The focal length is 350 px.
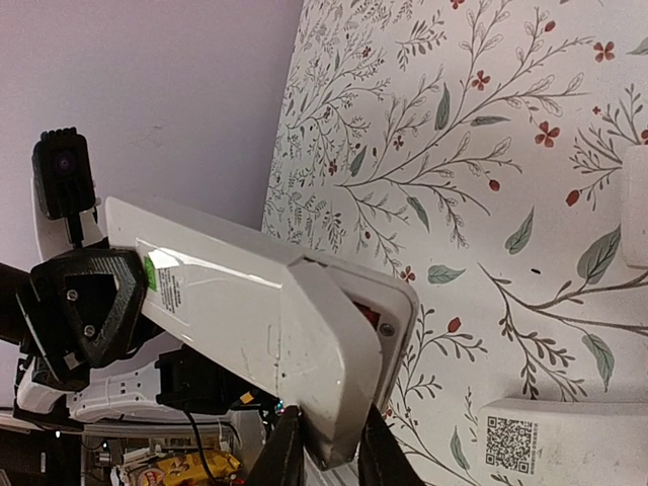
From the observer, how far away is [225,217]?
23.45 inches

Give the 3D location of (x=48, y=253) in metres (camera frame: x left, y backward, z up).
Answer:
(0.174, -0.169, -0.007)

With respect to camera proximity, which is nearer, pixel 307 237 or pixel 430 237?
pixel 430 237

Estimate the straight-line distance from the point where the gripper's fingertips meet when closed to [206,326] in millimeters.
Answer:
56

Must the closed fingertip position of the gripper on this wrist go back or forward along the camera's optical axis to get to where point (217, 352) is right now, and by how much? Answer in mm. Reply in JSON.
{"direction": "forward", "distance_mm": 27}

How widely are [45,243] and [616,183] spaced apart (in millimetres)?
307

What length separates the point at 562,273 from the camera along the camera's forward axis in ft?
0.438

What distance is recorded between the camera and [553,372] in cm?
13.0

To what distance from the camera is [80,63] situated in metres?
0.431

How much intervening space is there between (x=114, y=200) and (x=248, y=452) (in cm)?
58.5

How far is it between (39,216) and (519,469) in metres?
0.293

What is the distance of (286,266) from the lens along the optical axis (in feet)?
0.304

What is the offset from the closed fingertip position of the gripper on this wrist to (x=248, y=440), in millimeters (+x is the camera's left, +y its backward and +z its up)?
(143, -461, -314)

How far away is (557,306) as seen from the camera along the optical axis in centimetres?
13.4

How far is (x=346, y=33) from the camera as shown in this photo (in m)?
0.355

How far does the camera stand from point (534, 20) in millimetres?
144

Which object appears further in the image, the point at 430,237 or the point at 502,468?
the point at 430,237

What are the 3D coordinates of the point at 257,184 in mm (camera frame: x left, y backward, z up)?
(122, -609, 102)

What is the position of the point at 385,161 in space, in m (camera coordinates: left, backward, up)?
(-0.048, -0.272, 0.065)

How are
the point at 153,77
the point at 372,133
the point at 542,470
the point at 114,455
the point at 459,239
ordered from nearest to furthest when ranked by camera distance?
the point at 542,470
the point at 459,239
the point at 372,133
the point at 153,77
the point at 114,455

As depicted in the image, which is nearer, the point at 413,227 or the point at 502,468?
the point at 502,468

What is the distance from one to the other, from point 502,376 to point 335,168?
25.7 cm

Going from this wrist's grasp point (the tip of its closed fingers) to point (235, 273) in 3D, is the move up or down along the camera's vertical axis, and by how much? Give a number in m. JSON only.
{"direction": "up", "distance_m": 0.043}

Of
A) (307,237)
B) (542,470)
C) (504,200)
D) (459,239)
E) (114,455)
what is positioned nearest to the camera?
(542,470)

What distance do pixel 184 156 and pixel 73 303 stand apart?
452 millimetres

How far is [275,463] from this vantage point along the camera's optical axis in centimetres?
6.2

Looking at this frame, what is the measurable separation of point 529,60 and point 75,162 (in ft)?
0.898
